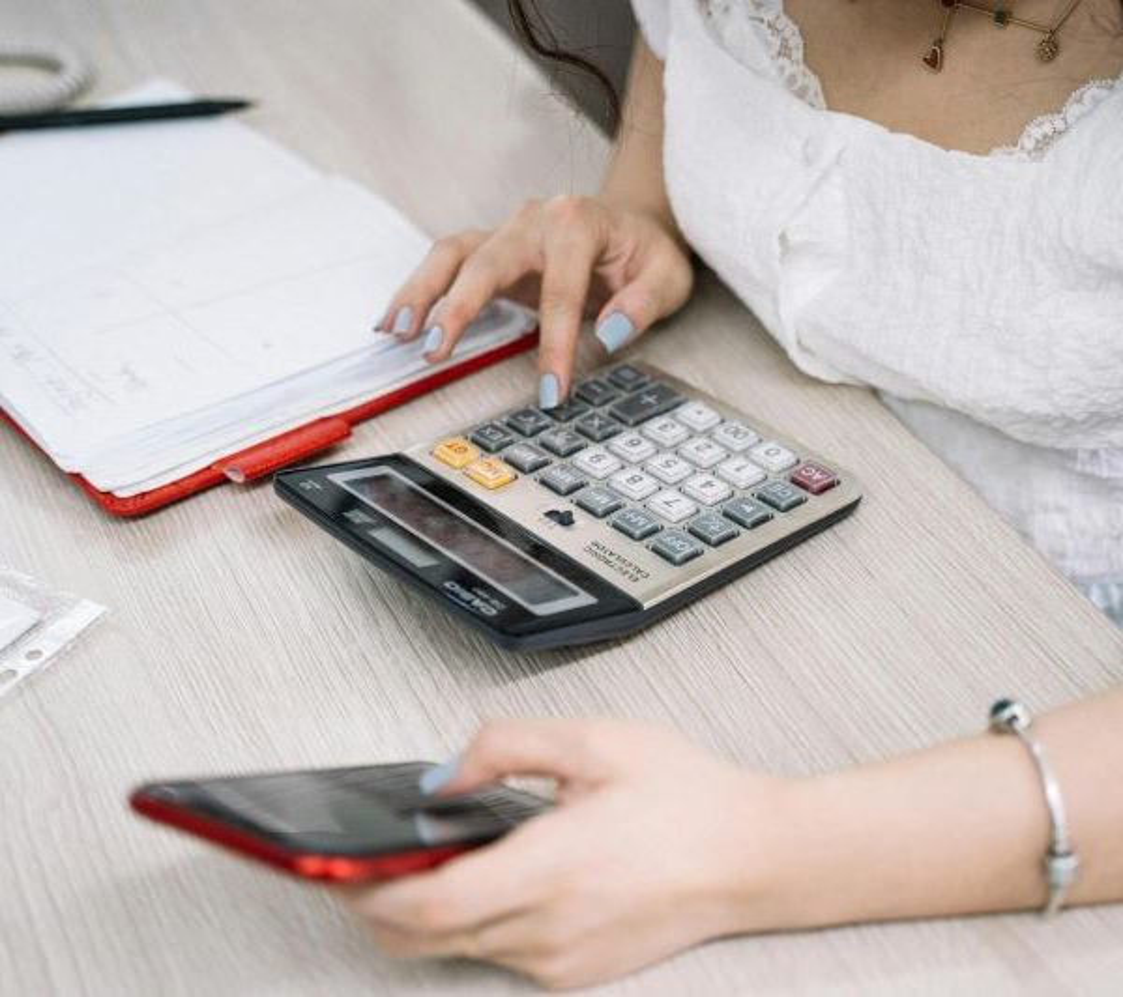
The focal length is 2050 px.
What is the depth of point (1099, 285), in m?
0.80
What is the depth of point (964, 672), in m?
0.70
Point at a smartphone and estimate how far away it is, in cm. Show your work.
Position in the image: (339, 818)
Endpoints: (133, 807), (541, 810)
Size in the image = √((541 - 133)² + (810 - 807)²) = 408 px
Physical size ≈ 11.3 cm
Distance from the camera = focal length × physical size / size in the image = 2050 × 11.3 / 408 = 56.8 cm
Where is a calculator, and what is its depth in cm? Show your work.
Position in the image: (579, 509)
Endpoints: (292, 504), (854, 481)
Size in the image = √((854 - 292)² + (504 - 481)²) = 562 px
Physical size ≈ 20.6 cm
Distance from the camera = focal length × physical size / size in the image = 2050 × 20.6 / 562 = 75.1 cm
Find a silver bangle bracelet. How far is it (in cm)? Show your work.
Position in the image: (1052, 799)
Endpoints: (1013, 700), (1062, 906)
Size in the image = √((1062 - 1013)² + (906 - 700)²) = 212 px
Physical size ≈ 6.3 cm
Distance from the camera = focal length × physical size / size in the image = 2050 × 6.3 / 212 = 60.9 cm
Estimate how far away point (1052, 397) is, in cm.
80.7
